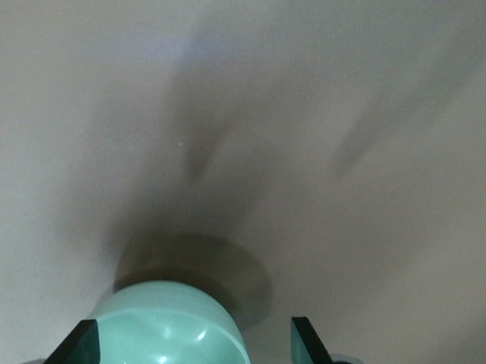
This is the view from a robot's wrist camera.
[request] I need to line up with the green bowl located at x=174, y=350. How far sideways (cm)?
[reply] left by 2.4
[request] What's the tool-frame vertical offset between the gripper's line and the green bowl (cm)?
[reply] down by 7.1
